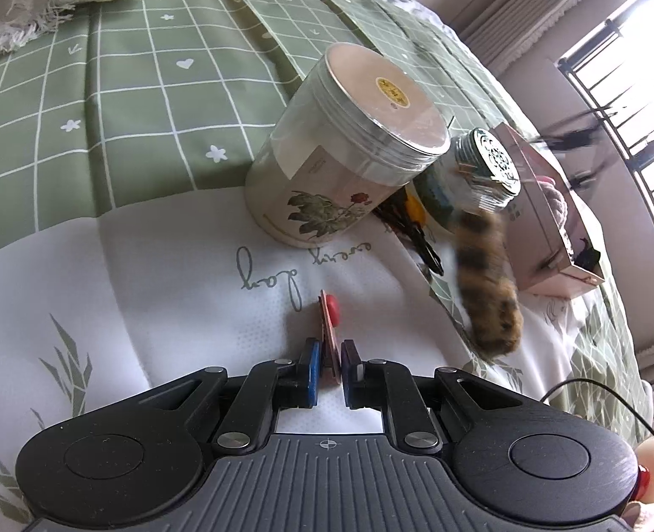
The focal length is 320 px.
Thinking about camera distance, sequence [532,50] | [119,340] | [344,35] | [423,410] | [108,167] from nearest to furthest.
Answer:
[423,410], [119,340], [108,167], [344,35], [532,50]

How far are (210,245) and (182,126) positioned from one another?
8.8 centimetres

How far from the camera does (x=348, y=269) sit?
0.206 metres

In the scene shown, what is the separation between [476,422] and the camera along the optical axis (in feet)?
0.202

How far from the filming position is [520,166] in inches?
11.91

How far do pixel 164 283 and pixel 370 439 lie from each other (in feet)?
0.408

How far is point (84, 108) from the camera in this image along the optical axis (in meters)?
0.146

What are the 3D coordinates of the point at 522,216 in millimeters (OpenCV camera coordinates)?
(214, -55, 298)

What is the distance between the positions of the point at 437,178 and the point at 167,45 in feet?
0.855

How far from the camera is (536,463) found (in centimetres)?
4.4

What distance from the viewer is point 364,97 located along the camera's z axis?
116 mm

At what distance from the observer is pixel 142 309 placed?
132 mm

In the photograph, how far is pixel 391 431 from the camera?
0.209 feet

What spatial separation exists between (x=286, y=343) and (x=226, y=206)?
3.37 inches

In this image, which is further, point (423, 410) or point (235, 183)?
point (235, 183)

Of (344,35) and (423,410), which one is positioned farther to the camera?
(344,35)

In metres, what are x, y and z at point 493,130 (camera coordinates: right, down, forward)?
(0.211, -0.172, 0.337)

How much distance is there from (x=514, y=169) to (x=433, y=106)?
0.142m

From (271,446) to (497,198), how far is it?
0.244 metres

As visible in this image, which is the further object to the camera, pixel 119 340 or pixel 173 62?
pixel 173 62

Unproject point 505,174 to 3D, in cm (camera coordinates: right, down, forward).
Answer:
(14.6, -7.5, 22.4)

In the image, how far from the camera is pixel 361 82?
12.0 cm

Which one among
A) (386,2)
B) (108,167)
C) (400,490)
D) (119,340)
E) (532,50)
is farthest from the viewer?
(532,50)
